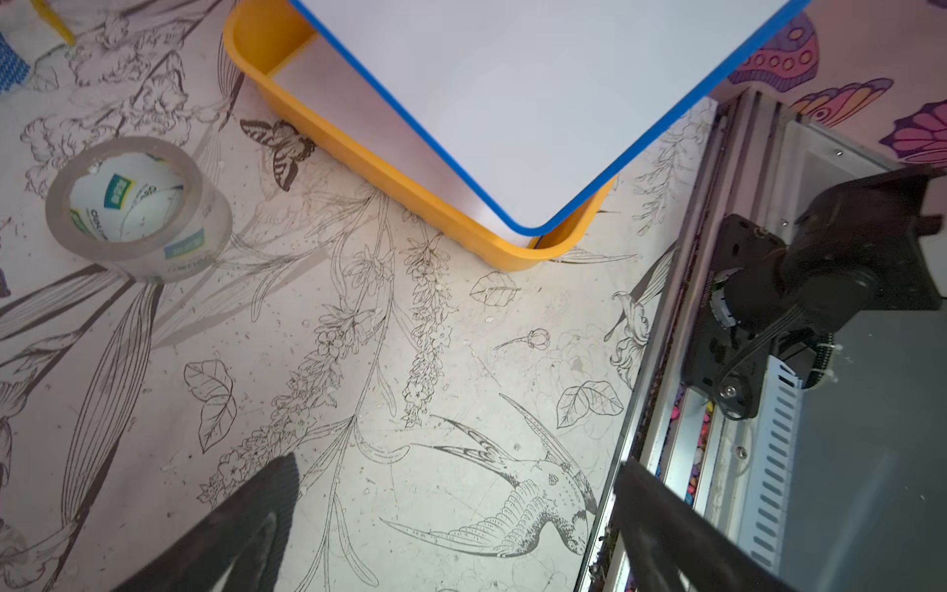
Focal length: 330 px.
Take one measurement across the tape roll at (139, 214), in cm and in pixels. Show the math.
True size: about 10.2 cm
Edge pixels: (114, 270), (169, 143)
Apparent size = sqrt((169 - 114)^2 + (270 - 143)^2) = 138 px
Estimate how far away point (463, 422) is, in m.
0.283
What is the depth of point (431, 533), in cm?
25.7
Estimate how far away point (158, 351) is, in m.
0.268
